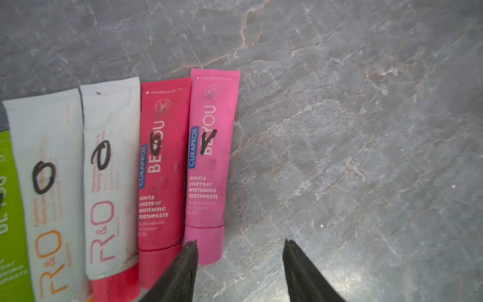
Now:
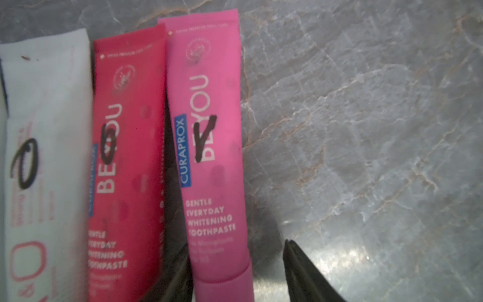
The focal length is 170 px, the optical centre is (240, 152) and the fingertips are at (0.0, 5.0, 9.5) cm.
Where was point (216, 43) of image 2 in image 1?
[224, 88]
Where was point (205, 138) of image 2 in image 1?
[208, 141]
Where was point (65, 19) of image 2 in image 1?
[123, 70]
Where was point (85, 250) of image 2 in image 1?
[136, 208]
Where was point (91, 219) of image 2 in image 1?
[142, 189]
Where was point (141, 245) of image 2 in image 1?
[176, 203]
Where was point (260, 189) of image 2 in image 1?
[247, 177]
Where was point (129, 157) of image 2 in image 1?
[169, 151]
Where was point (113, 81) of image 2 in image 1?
[155, 107]
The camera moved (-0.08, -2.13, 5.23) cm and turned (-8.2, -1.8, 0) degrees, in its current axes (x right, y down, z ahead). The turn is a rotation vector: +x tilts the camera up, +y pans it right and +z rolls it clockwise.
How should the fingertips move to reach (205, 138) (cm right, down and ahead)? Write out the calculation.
Same point in image 1: (208, 141)
Lens distortion: small
Without the rotation = (208, 141) rotated by (8.2, 1.8, 0) degrees = (213, 116)
Disparity in y = 116 - 138 = -22 px
Pixels from centre = 116 - 152 = -36 px
Depth = (focal length × move down - pixels from centre × move ahead) / disparity = (170 × (-2.13) - (-36) × 5.23) / (-22) = (-362.1 - (-188.28)) / (-22) = -173.82 / (-22) = 7.9 cm
Right of the camera = (x - centre x) × depth / focal length = (205 - 240) × 7.9 / 170 = -1.6 cm
Down from the camera = (y - centre y) × depth / focal length = (138 - 152) × 7.9 / 170 = -0.7 cm
Offset = (right, down, depth) - fingertips = (-1.6, -0.7, 7.9) - (0.0, 5.0, 9.5) = (-1.6, -5.7, -1.6) cm
Is that point where the fingertips would close? no
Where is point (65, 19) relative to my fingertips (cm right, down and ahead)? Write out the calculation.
Same point in image 1: (123, 70)
Lens distortion: small
Without the rotation = (123, 70) rotated by (8.2, 1.8, 0) degrees = (121, 40)
Disparity in x = 121 - 65 = 56 px
Pixels from centre = 121 - 240 = -119 px
Depth = (focal length × move right - pixels from centre × move ahead) / disparity = (170 × (-0.08) - (-119) × 5.23) / 56 = (-13.6 - (-622.37)) / 56 = 608.77 / 56 = 10.9 cm
Right of the camera ≈ -11.3 cm
Down from the camera ≈ -8.1 cm
Offset = (right, down, depth) - fingertips = (-11.3, -8.1, 10.9) - (0.0, 5.0, 9.5) = (-11.3, -13.1, 1.4) cm
Is that point where the fingertips would close? no
